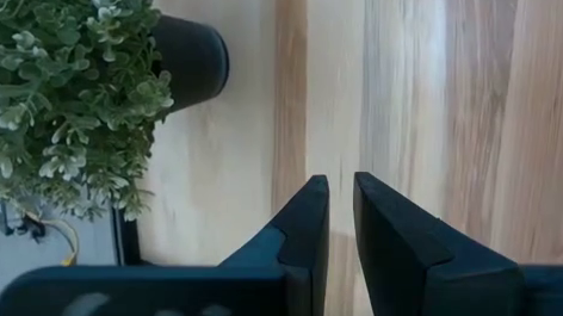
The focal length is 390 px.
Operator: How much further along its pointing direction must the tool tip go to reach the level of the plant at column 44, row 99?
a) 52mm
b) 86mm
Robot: a
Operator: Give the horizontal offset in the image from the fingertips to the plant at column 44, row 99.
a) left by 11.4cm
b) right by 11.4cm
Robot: a
